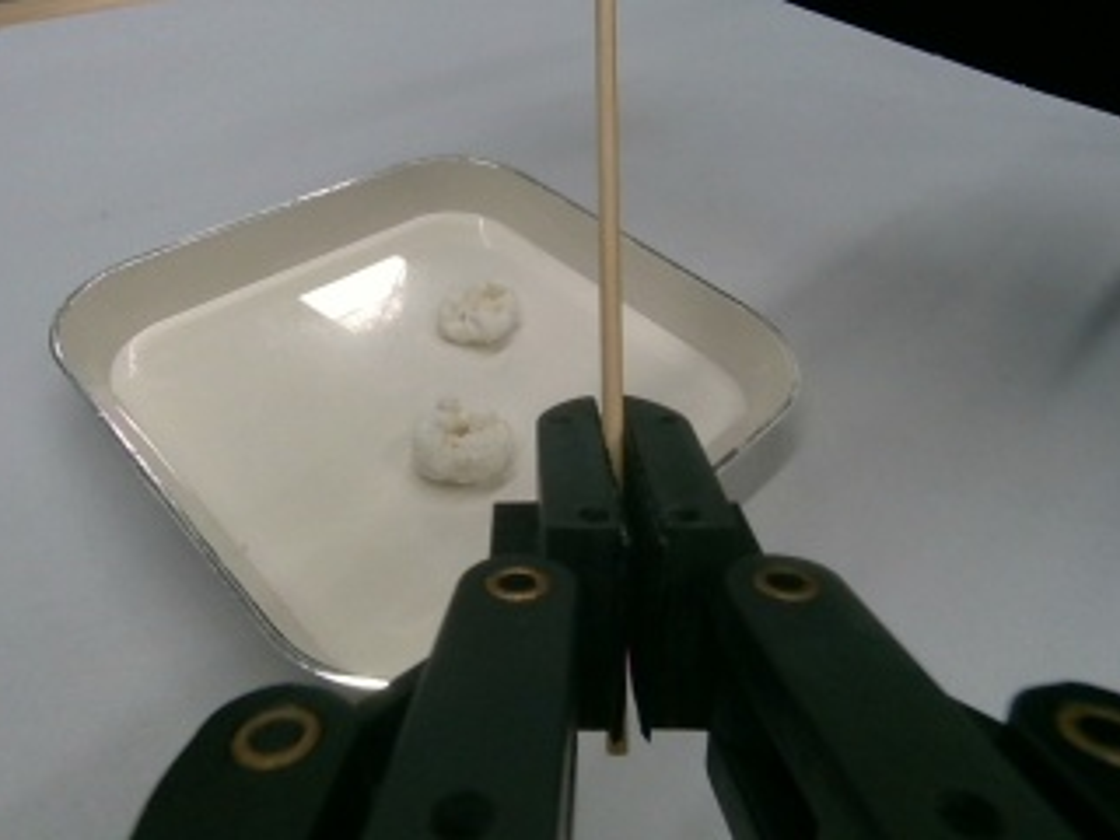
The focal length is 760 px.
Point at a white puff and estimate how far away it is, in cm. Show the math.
Position in the image: (463, 439)
Edge pixels: (414, 442), (512, 442)
Apparent size = 512 - 414 = 98 px
Physical size ≈ 2.3 cm
Distance = focal length * physical size / apparent size = 760 * 2.3 / 98 = 17.8 cm
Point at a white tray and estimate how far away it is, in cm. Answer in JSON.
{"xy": [253, 355], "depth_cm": 20.8}
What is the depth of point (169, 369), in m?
0.201
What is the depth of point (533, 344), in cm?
22.0
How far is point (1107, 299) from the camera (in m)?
0.267
